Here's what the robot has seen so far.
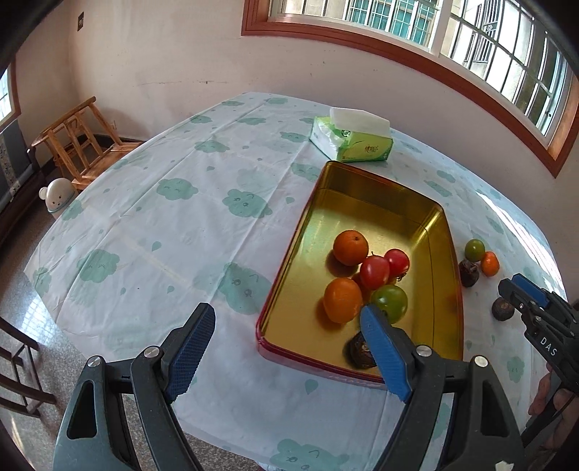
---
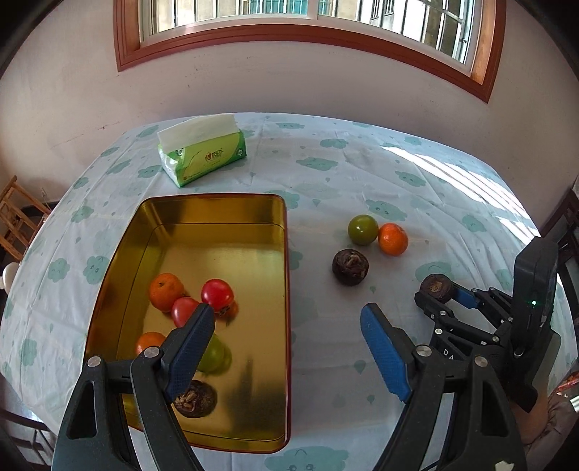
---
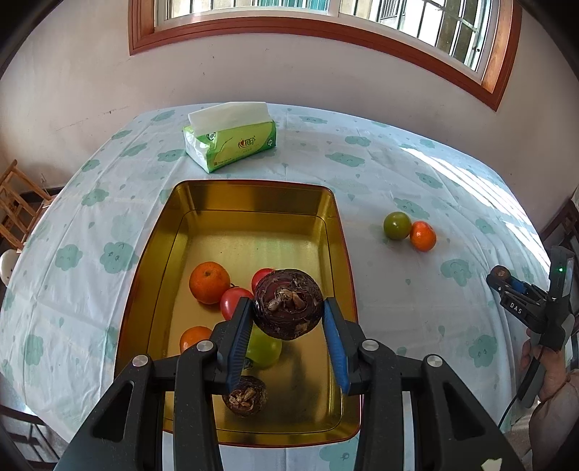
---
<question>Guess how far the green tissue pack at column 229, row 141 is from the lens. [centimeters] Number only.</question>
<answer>29.5</answer>
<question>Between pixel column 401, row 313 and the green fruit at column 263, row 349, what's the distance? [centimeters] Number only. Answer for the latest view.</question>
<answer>14.8</answer>
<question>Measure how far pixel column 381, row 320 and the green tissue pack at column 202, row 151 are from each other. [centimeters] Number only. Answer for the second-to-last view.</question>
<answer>32.6</answer>
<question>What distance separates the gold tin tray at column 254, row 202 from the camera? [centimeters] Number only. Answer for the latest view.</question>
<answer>25.3</answer>
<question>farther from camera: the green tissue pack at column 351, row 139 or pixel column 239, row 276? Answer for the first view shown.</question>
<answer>green tissue pack at column 351, row 139</answer>
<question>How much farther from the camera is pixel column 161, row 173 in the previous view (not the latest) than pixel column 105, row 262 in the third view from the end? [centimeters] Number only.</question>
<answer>15.2</answer>
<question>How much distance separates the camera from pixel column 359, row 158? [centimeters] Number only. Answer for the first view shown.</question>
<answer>36.3</answer>
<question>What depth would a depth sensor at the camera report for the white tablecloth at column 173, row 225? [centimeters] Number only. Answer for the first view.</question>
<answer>23.7</answer>
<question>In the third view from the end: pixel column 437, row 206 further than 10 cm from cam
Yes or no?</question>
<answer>Yes.</answer>
